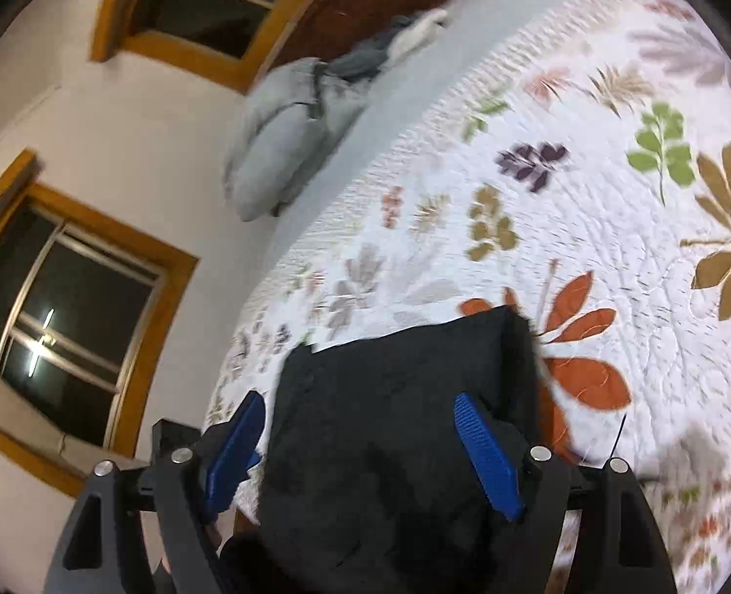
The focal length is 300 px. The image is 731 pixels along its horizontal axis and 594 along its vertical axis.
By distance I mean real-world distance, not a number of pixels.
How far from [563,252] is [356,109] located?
1.118 m

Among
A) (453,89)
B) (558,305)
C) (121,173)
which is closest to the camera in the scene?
(558,305)

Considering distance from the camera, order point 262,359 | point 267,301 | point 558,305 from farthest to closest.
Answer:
point 267,301 → point 262,359 → point 558,305

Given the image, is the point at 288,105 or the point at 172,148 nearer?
the point at 288,105

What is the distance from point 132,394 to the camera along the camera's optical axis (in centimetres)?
121.5

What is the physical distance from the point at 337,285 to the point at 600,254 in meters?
0.460

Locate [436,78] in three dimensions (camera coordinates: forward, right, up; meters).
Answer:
(0.564, 0.172, 0.525)

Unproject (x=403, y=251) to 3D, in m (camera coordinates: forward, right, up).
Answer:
(0.389, 0.050, 0.059)

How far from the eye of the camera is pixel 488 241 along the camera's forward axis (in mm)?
252

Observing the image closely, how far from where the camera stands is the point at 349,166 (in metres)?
0.830

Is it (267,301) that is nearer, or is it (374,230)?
(374,230)

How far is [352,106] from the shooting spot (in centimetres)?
102.2

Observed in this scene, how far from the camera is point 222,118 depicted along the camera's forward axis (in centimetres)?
178.6

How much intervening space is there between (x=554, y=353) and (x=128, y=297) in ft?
6.599

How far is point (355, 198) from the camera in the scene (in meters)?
0.677

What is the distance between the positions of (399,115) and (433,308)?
607 millimetres

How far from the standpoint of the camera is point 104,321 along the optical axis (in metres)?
1.284

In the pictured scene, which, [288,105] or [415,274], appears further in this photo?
[288,105]

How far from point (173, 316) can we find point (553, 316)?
6.071 ft

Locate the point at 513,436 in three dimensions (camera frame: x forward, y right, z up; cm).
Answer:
(8.0, 4.8, -4.4)

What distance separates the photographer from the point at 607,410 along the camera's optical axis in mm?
114

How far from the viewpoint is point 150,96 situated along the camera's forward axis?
4.718 feet

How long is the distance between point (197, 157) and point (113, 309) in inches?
51.83
